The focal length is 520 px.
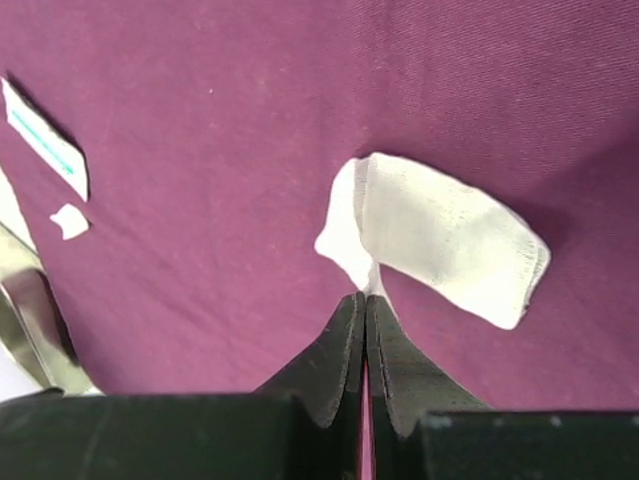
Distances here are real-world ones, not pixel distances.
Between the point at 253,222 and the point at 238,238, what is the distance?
2.1 cm

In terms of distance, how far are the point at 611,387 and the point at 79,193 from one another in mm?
365

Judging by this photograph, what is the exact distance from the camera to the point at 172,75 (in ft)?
0.808

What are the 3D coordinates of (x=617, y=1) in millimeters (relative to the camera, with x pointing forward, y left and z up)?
(111, -67, 54)

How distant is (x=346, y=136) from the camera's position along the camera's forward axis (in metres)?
0.189

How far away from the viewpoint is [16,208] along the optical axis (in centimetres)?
54.4

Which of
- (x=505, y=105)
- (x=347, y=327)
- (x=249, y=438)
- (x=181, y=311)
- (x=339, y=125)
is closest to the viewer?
(x=249, y=438)

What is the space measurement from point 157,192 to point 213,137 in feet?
0.266

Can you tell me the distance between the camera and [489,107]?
14.5 centimetres

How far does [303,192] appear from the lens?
0.221m

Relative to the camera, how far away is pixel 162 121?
0.891ft

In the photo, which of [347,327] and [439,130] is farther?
[439,130]

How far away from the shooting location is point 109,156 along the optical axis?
33.3cm

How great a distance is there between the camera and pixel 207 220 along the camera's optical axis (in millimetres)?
288

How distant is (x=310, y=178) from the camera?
21.4 centimetres

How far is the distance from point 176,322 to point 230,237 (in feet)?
0.459

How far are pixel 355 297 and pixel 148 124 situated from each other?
18.9 centimetres

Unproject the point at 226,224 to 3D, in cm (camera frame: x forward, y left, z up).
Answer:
(27.6, 4.7, 0.8)

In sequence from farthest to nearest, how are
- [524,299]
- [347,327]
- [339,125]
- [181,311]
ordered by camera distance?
[181,311]
[339,125]
[524,299]
[347,327]

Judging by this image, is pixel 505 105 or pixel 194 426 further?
pixel 505 105

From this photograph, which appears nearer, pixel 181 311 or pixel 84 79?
pixel 84 79

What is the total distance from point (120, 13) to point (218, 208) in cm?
10.0

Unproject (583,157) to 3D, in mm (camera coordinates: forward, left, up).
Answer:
(132, -70, 22)
